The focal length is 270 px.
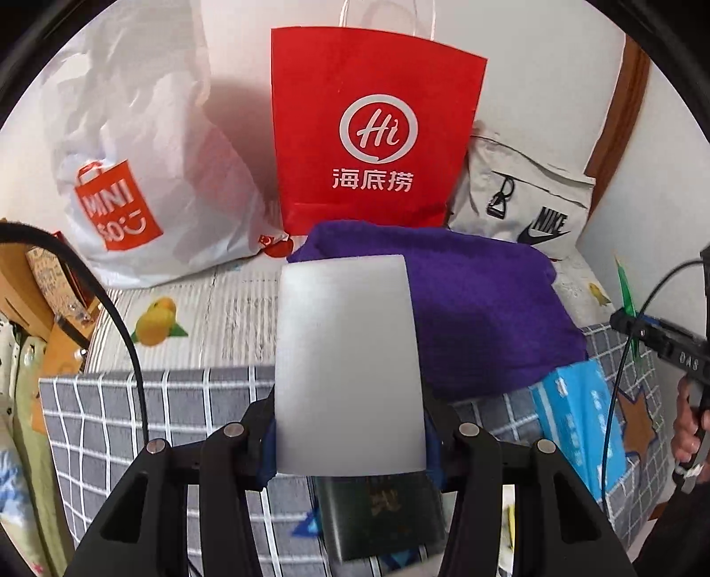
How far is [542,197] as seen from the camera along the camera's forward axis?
0.32 metres

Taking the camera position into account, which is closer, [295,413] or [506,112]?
[295,413]

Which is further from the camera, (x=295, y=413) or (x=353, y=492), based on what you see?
(x=353, y=492)

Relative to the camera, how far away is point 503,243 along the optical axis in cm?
35.1

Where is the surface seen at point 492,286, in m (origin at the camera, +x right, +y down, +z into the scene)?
(0.195, -0.030, 0.333)

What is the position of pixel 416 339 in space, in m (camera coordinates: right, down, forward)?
(0.023, 0.010, 0.090)

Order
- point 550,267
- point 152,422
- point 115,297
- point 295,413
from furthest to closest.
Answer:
1. point 550,267
2. point 115,297
3. point 152,422
4. point 295,413

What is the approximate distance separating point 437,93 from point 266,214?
26.1 centimetres

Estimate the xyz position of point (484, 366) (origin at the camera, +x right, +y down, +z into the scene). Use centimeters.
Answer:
(14.4, 6.1, 26.2)

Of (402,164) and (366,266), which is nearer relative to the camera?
(366,266)

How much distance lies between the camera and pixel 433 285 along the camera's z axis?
322mm

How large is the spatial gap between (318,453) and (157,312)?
28.5 centimetres

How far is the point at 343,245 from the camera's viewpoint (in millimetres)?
324

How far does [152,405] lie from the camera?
19.0 cm

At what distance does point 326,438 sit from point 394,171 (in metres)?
0.29

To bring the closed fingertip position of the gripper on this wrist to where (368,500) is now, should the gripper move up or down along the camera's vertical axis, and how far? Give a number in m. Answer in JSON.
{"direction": "down", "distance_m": 0.083}

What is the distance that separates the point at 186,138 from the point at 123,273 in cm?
18.9

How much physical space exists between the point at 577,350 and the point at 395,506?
29.0cm

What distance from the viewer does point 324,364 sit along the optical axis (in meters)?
0.09

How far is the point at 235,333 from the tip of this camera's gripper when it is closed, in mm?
179

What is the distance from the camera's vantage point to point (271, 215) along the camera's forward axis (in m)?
0.35

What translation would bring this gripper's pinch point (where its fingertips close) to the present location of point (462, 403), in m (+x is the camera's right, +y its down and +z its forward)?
(0.111, 0.058, 0.110)

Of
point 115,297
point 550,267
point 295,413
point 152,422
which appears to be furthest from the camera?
point 550,267

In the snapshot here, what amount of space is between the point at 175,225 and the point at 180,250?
1.36 inches

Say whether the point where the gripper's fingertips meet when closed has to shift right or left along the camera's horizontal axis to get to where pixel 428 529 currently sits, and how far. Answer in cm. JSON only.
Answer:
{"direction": "right", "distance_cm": 5.1}

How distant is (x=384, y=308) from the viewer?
95 mm

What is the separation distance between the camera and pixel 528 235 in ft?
1.14
